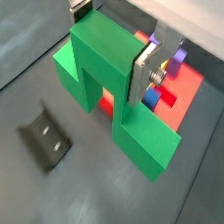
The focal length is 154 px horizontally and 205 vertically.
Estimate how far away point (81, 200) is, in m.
0.362
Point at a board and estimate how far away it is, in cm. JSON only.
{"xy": [188, 91], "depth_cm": 42.2}
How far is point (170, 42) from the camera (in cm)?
8.9
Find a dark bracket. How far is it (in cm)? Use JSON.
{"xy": [45, 136], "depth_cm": 41.7}
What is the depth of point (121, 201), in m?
0.361
